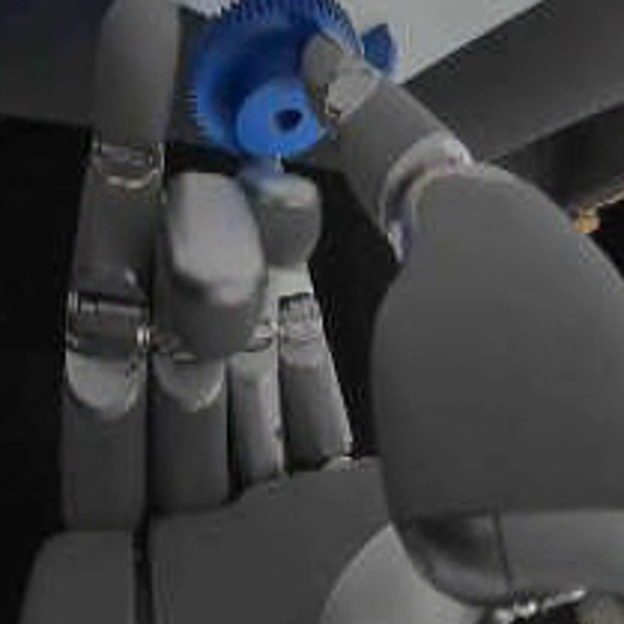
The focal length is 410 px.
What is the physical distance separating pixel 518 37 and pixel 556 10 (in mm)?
38

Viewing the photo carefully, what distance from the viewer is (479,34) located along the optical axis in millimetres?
238

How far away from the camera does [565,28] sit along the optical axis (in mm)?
256

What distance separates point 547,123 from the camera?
0.498 m

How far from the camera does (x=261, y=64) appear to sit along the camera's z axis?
0.380ft

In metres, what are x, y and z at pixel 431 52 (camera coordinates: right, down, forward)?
(0.085, -0.148, 0.253)

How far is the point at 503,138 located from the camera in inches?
20.41

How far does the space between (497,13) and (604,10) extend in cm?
12.5

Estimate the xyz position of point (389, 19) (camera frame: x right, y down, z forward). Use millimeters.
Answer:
(44, -138, 207)

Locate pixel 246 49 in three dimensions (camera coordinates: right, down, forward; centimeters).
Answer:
(-2.2, -6.5, 11.3)

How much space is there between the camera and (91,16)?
0.506 feet

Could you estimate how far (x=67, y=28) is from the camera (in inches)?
6.12

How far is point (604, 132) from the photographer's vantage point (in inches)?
38.62

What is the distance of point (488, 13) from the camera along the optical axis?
0.216 metres
